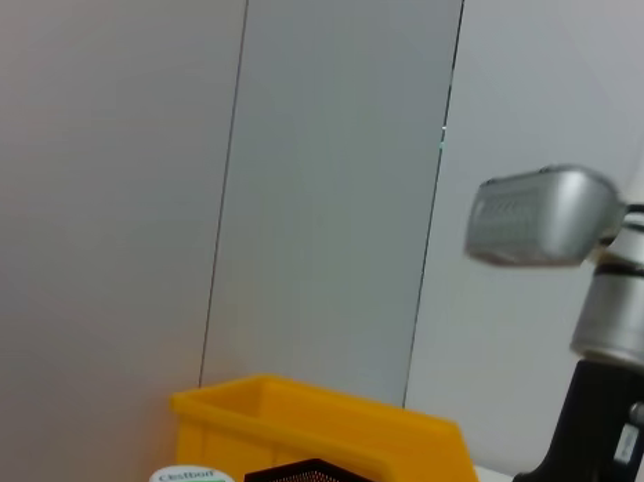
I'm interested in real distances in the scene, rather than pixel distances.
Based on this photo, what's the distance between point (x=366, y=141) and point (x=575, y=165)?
25.1 cm
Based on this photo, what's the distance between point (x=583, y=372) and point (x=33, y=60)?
37.5 cm
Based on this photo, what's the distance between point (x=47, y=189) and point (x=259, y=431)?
22.4 cm
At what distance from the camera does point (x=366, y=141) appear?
88.4 cm
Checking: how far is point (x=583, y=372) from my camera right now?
48.5 cm
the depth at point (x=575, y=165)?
96.6 cm
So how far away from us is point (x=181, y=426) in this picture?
63.4 cm
